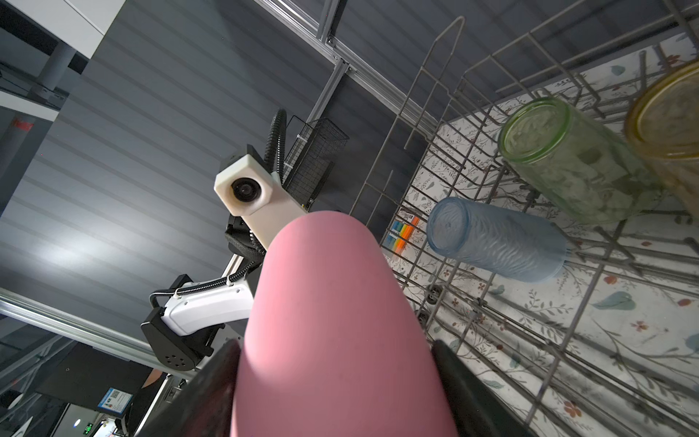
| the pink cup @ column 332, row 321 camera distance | 8.2 cm |
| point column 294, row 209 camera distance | 27.7 cm |
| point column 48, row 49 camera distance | 184.9 cm |
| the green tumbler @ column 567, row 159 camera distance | 21.8 cm |
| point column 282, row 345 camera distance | 7.8 cm |
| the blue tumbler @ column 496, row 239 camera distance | 26.9 cm |
